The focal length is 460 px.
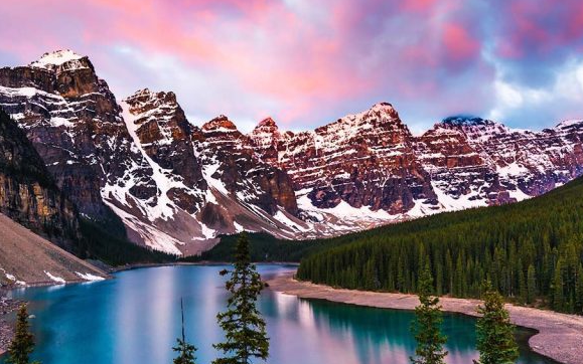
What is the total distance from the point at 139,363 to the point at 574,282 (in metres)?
67.0

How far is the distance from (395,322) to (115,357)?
139ft

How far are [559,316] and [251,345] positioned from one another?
2823 inches

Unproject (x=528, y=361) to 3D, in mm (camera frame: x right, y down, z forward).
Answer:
(24064, 18627, 49089)

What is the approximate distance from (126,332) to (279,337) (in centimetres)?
2323

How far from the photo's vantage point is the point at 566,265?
7799cm

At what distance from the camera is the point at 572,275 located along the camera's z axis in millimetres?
77456

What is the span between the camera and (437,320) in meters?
21.3

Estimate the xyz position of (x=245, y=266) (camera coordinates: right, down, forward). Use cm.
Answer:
(-188, 331, 1750)

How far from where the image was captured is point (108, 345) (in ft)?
188

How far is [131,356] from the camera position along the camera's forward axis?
174 ft

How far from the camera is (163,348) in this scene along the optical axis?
5774cm

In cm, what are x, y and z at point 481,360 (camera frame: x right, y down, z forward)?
(627, 601, 1580)

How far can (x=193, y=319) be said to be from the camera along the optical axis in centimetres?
7606

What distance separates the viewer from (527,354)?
170ft

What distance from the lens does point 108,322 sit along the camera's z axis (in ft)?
237
